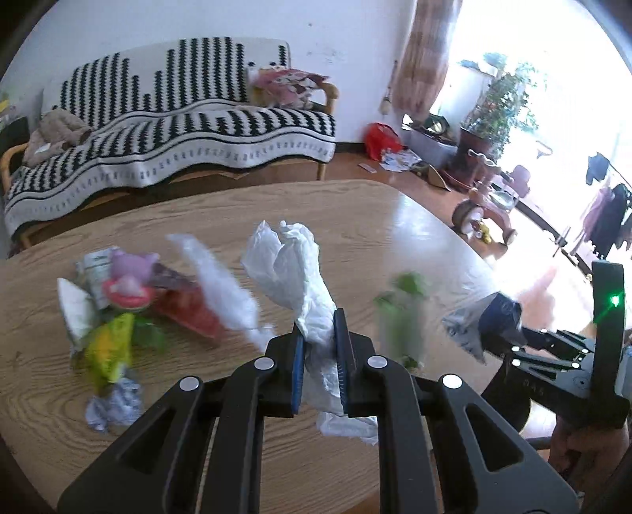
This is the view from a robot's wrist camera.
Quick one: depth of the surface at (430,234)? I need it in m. 0.470 meters from the camera.
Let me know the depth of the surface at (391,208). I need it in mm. It's 516 millimeters away.
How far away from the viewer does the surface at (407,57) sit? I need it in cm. The depth is 155.6 centimeters.
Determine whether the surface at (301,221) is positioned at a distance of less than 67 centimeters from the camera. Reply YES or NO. YES
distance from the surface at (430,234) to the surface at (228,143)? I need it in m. It comes to 0.772 meters.
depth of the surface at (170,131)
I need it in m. Roughly 0.694 meters from the viewpoint.
